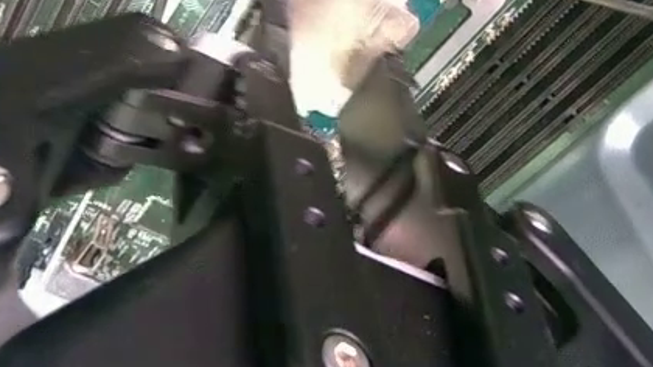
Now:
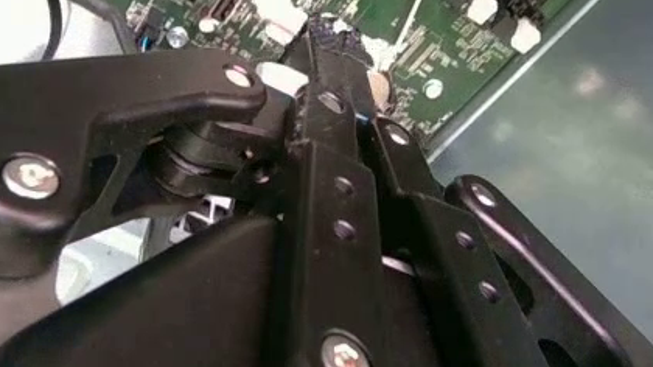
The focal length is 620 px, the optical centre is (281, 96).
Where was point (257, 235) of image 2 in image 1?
on the gripper
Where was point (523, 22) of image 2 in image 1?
hidden
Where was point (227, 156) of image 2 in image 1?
moved
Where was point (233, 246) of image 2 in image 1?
on the gripper
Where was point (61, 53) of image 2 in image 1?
out of view
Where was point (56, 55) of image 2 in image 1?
out of view
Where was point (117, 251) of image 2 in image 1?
out of view
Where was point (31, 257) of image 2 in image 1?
on the gripper
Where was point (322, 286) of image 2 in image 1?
on the gripper
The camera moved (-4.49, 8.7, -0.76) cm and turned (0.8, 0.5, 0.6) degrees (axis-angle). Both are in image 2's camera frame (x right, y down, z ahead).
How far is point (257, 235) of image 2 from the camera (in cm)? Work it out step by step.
Same point in image 1: it moves with the camera, so can't triangulate
Depth ≈ 8.2 cm
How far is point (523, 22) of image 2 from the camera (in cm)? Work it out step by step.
Same point in image 1: hidden, so can't triangulate
Depth ≈ 21.3 cm
